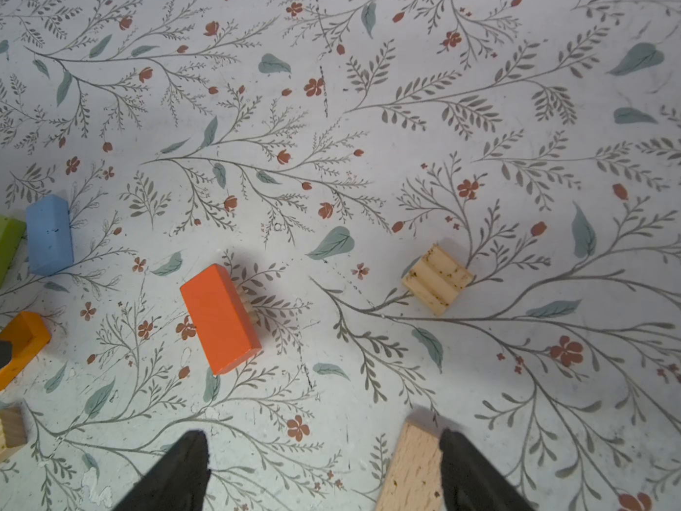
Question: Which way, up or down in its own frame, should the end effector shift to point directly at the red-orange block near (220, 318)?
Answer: down

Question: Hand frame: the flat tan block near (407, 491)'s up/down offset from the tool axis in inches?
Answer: 3.7 inches down

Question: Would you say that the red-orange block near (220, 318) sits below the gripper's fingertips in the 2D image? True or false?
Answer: false

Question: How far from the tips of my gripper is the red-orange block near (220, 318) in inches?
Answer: 5.1 inches

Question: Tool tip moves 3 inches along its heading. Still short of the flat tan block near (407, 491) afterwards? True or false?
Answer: false

